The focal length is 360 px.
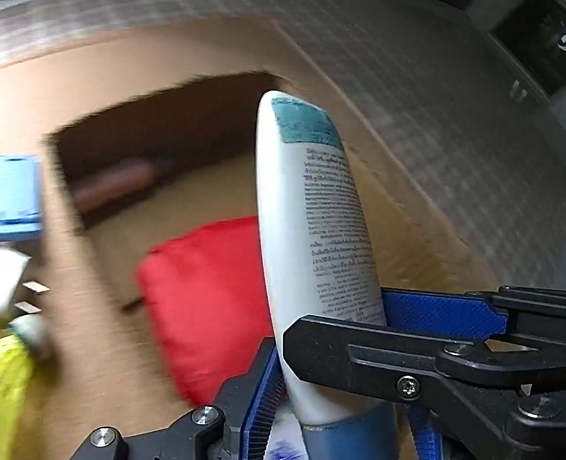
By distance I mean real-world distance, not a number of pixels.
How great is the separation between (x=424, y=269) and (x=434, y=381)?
170 millimetres

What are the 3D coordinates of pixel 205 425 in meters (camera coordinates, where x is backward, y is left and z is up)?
(-0.075, 0.020, -0.046)

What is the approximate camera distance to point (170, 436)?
0.233 ft

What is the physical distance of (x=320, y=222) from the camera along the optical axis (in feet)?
0.363

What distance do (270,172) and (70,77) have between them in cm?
26.1

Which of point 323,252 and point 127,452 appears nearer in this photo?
point 127,452

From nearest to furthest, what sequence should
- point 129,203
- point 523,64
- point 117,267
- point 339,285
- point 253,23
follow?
point 339,285
point 117,267
point 129,203
point 253,23
point 523,64

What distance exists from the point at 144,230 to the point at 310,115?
13.7cm

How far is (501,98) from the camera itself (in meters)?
0.685

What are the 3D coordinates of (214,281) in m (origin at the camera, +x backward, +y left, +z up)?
(-0.165, 0.033, -0.024)

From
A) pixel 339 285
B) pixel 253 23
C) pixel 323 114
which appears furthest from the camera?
pixel 253 23

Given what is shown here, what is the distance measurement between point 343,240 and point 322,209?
0.012 meters

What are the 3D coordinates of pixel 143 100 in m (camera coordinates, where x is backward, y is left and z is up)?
(-0.186, 0.083, 0.075)

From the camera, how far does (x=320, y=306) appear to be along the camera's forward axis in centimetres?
10.4

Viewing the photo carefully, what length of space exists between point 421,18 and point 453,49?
0.410ft

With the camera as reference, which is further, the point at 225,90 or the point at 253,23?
the point at 253,23

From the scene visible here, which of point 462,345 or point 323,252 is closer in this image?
point 462,345

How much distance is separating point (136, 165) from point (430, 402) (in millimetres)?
205

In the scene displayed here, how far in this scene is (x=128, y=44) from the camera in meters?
0.296

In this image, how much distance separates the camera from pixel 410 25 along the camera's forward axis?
25.65 inches

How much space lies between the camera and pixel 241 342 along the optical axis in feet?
0.504

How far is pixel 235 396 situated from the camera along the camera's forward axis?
0.288 ft

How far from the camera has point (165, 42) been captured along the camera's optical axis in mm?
316
